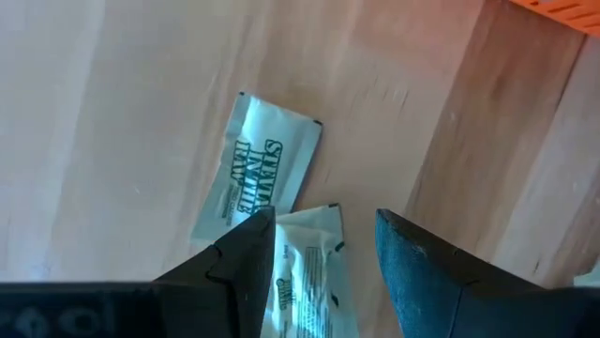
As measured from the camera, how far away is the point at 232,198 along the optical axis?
0.403 ft

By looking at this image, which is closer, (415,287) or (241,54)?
(415,287)

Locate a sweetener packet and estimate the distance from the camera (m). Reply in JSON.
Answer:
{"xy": [309, 272], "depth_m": 0.121}

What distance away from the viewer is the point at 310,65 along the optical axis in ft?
0.385

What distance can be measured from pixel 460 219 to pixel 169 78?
0.131 meters

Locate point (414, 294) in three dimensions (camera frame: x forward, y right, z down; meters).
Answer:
(0.078, 0.029, 0.032)

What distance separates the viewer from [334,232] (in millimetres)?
124

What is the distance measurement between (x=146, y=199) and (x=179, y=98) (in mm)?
43

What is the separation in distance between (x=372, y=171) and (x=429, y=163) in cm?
2.4

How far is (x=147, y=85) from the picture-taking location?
0.384 feet

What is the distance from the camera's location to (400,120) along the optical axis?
4.76 inches

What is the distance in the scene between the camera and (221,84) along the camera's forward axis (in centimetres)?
11.8

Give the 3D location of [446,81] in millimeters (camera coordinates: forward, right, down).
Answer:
(119, 57, -36)

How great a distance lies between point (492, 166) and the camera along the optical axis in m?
0.124

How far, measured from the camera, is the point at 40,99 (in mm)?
117

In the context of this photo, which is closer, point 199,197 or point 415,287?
point 415,287

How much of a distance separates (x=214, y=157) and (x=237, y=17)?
54mm
